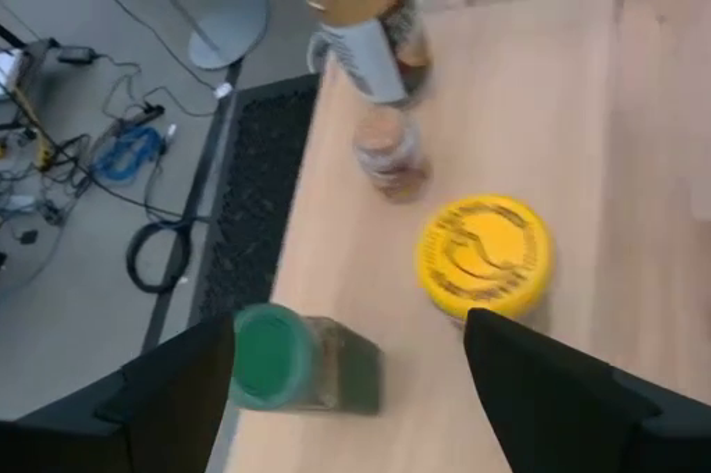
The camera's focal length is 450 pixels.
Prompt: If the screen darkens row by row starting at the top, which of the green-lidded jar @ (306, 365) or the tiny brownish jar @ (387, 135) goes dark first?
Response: the tiny brownish jar

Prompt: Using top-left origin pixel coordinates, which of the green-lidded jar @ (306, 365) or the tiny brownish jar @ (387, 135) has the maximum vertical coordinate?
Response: the green-lidded jar

